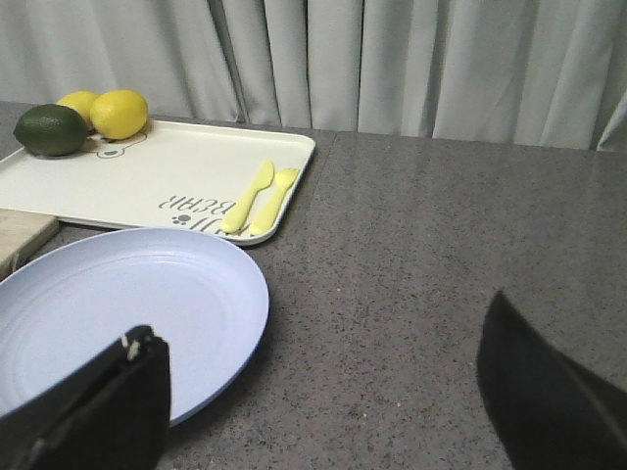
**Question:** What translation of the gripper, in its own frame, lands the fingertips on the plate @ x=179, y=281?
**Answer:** 4.9in left, 5.2in down, 11.5in forward.

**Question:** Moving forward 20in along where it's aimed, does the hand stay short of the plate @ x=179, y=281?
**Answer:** Nope.

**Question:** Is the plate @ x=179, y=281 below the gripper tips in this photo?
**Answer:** Nope.

